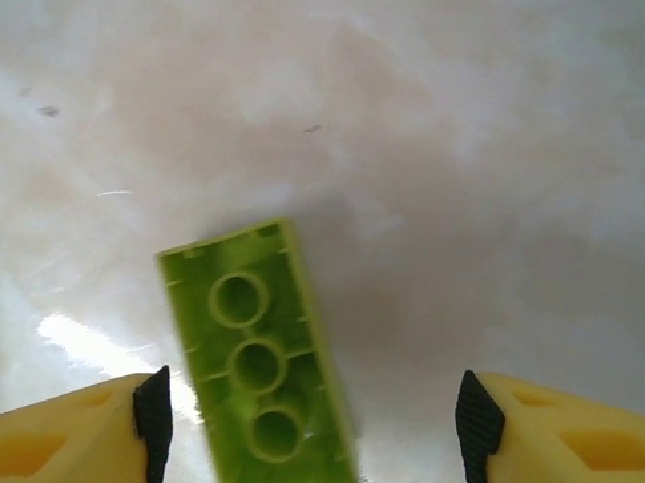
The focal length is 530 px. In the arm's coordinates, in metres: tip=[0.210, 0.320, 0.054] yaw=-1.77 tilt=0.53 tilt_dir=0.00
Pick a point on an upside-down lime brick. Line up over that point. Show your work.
Upside-down lime brick: pixel (261, 366)
Where the gripper would land: (328, 355)
Offset right in the picture ≈ -0.016 m
Offset up in the picture ≈ -0.002 m
Picture right, in the arm's axes = (cos(yaw), sin(yaw)) = (cos(-1.77), sin(-1.77)) = (-0.198, -0.980)
Picture up, in the arm's axes = (-sin(yaw), cos(yaw)) = (0.980, -0.198)
Move = offset right × picture right + offset up × picture up = -0.016 × (-0.198, -0.980) + (-0.002) × (0.980, -0.198) = (0.001, 0.016) m
Goal = tip + move = (0.210, 0.320) + (0.001, 0.016) = (0.211, 0.336) m
Distance to move = √(0.001² + 0.016²) = 0.016 m
Lined up before moving (within 0.02 m)? 0.016 < 0.02, so yes
